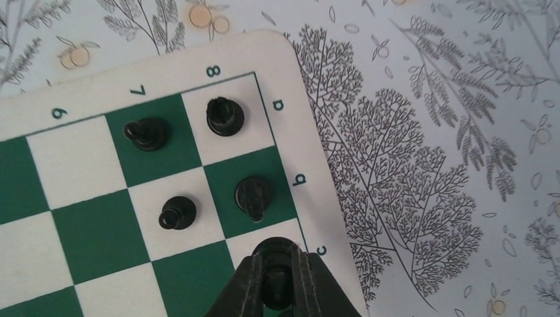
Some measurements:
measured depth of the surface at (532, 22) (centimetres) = 16.2
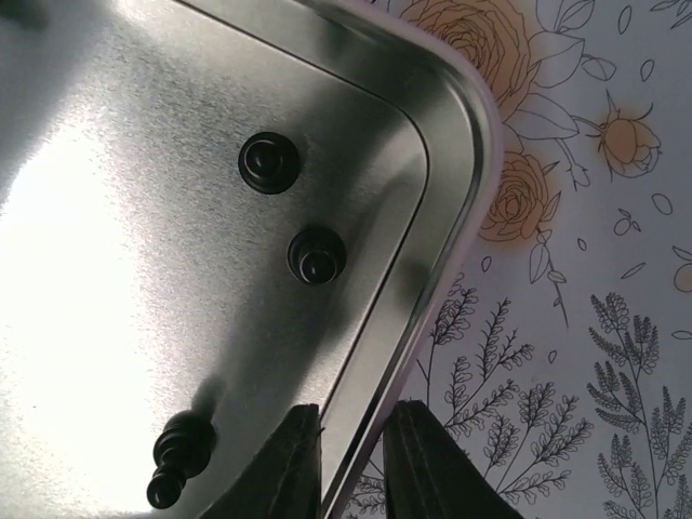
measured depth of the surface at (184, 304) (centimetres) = 13.3
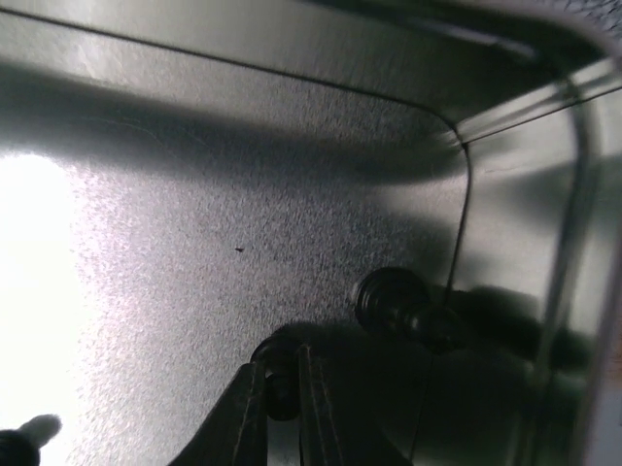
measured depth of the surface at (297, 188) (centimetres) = 11.4
